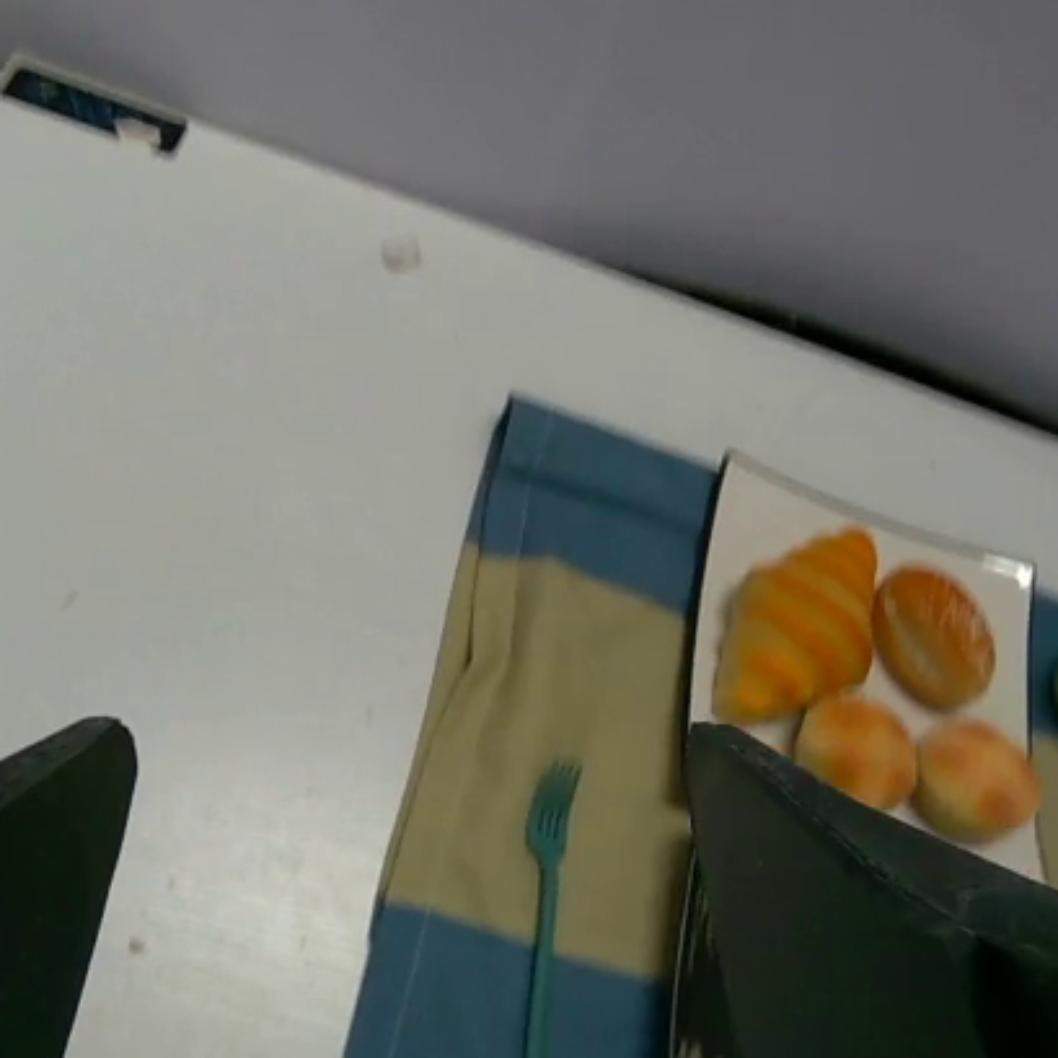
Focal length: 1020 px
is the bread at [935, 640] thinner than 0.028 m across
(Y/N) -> N
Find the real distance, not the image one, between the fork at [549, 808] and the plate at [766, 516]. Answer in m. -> 0.229
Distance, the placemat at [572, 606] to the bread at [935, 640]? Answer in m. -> 0.203
